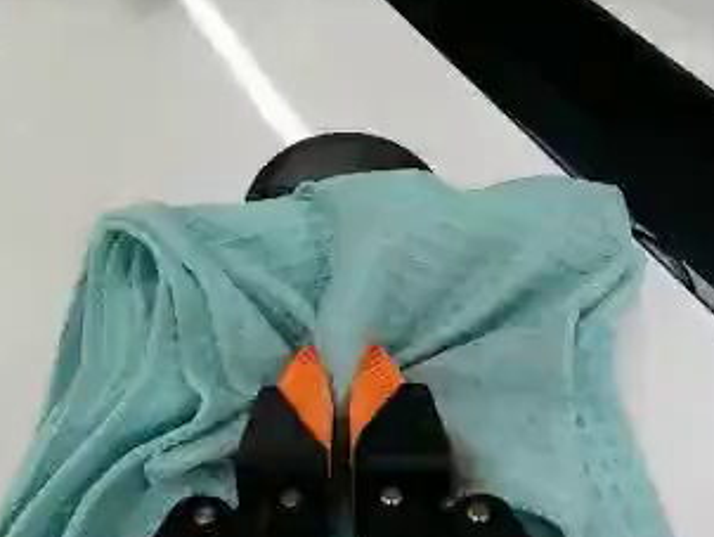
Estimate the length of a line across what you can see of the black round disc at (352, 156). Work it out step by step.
True size ≈ 7.0 cm
Edge pixels: (256, 173), (405, 147)
Size in the image = √((405 − 256)² + (173 − 147)²) = 151 px
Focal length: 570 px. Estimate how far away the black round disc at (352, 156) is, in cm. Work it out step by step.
Distance = focal length × true size / size in the image = 570 × 7.0 / 151 = 26.4 cm
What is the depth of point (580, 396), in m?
0.194
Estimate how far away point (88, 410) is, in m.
0.190
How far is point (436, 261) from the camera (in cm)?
21.6
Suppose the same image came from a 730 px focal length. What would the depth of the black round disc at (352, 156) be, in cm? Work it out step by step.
Distance = focal length × true size / size in the image = 730 × 7.0 / 151 = 33.8 cm
